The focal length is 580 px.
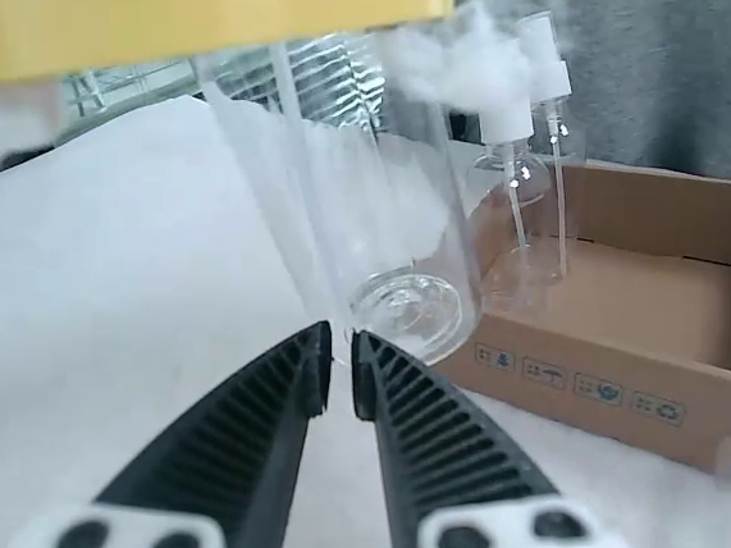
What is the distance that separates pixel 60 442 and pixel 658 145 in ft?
1.444

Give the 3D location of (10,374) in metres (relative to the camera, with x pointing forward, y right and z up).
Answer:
(0.340, -0.207, -0.059)

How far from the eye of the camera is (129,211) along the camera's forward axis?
0.524m

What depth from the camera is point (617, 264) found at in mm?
356

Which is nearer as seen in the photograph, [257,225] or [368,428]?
[368,428]

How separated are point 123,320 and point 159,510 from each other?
32.4 cm

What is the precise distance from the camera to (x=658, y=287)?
33.6 centimetres

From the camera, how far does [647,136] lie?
1.439ft

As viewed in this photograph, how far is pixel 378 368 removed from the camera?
0.122 metres

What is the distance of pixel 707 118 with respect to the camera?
405 mm

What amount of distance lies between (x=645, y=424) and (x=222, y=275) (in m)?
0.289

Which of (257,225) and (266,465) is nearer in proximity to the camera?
(266,465)

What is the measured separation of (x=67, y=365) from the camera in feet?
1.123

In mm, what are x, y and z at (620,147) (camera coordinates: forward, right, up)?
(456, 201, 100)

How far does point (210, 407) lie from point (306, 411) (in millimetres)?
26

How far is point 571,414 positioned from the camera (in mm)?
250

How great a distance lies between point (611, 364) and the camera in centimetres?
22.4

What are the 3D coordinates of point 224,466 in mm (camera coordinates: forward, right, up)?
(92, -22, -30)

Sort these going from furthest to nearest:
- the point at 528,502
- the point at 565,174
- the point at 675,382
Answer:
the point at 565,174
the point at 675,382
the point at 528,502

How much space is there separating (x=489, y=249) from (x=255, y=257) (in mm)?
195

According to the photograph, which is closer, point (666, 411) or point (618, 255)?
point (666, 411)

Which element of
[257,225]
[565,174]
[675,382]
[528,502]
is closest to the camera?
[528,502]

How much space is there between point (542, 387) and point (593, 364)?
0.096ft
